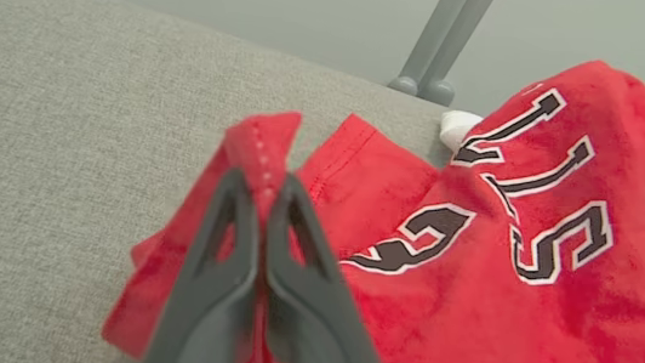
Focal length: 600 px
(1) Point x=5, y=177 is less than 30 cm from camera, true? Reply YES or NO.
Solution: YES
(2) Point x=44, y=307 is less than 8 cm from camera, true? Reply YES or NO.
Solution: NO
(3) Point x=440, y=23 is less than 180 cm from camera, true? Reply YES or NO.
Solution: YES
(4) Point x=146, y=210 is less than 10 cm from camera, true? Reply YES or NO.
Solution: NO
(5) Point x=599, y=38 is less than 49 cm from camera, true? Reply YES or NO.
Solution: NO
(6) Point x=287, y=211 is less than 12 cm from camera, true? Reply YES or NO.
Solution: YES
